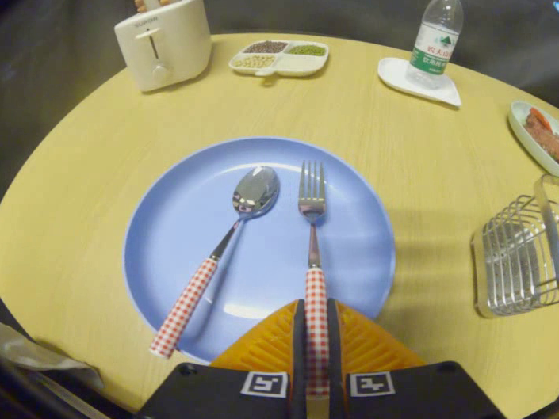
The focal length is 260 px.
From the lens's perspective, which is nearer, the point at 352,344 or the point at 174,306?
the point at 352,344

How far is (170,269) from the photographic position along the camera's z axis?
202 millimetres

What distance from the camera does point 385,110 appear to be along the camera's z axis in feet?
0.980

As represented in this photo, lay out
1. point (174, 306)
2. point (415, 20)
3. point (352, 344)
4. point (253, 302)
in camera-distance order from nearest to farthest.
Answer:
1. point (352, 344)
2. point (174, 306)
3. point (253, 302)
4. point (415, 20)

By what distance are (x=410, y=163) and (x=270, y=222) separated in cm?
16.5

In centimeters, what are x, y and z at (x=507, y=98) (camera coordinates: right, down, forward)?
(45.3, -26.4, 32.7)

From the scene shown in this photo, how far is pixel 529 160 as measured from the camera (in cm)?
24.2

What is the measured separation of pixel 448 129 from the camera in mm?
277

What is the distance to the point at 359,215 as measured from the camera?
20.8 cm

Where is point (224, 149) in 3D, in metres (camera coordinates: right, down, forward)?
(-0.054, -0.065, 0.240)

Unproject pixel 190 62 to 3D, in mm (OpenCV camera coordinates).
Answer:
(-153, -262, 334)

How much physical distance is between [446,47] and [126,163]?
0.473 meters

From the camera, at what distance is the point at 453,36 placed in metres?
0.223

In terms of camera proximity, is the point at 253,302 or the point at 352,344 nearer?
the point at 352,344

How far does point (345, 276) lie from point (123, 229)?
22.1 centimetres

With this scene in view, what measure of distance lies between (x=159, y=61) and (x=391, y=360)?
0.465 metres

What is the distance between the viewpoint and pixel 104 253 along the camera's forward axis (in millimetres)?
223

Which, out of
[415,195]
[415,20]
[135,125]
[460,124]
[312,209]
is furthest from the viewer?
[415,20]

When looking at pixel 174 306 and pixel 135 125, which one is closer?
pixel 174 306

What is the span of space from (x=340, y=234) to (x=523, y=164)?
0.309 metres

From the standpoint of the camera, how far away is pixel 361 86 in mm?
330

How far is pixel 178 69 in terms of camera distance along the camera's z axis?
33.3cm

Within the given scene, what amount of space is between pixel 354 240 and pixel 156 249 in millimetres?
170
